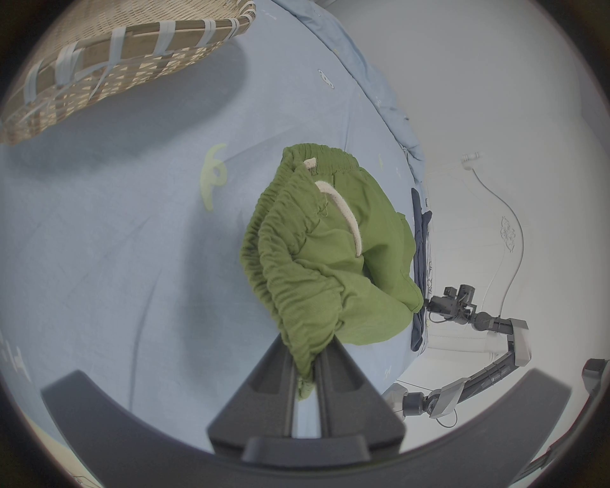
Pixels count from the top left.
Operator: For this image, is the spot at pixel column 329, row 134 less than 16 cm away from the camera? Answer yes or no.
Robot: No
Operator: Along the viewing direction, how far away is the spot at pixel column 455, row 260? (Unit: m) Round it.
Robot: 0.78 m from the camera.
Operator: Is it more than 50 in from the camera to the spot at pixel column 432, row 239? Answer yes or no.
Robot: No
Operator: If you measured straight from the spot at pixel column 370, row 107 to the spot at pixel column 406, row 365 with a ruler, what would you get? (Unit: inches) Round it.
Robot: Best guess: 37 in.
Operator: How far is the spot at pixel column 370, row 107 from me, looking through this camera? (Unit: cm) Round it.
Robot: It's roughly 44 cm from the lens.
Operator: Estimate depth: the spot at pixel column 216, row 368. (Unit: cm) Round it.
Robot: 9 cm, roughly.
